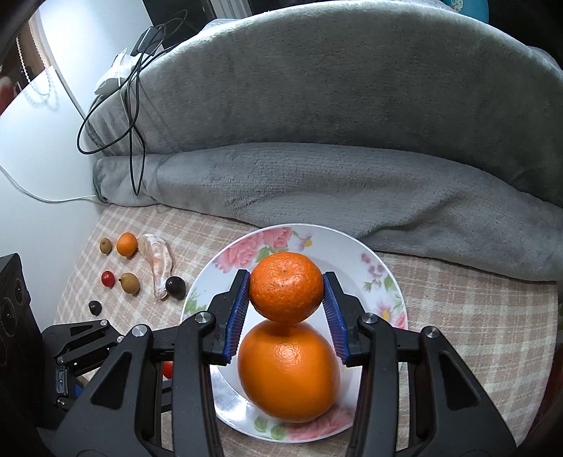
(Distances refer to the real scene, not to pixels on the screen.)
Going straight from pixel x=271, y=407 to pixel x=446, y=176 covers 0.20 meters.
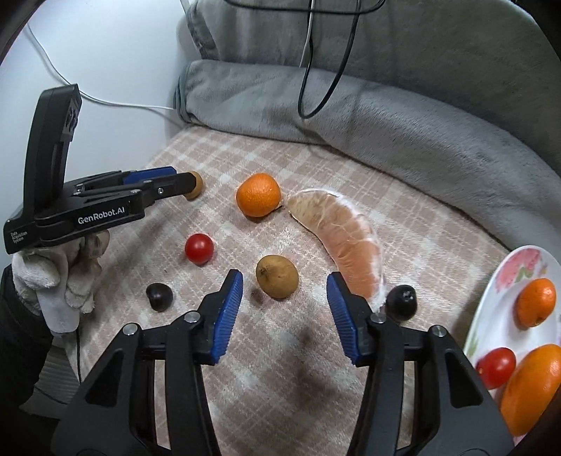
Going straight from pixel x=322, y=406 to pixel x=144, y=155 covers 0.40 meters.
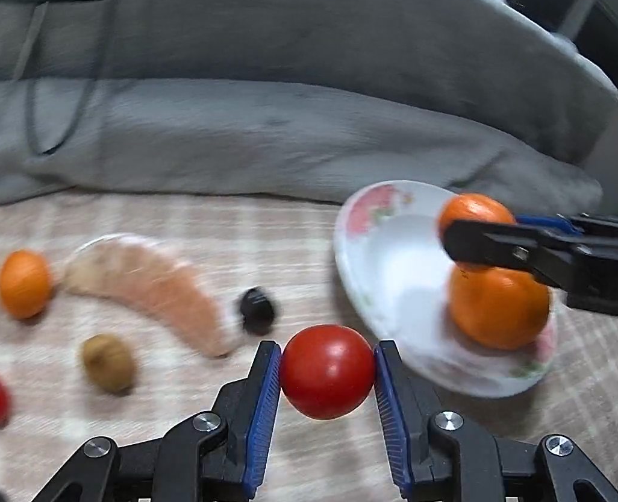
Going straight from pixel x=617, y=277 to pixel x=446, y=128 covers 0.26 meters.
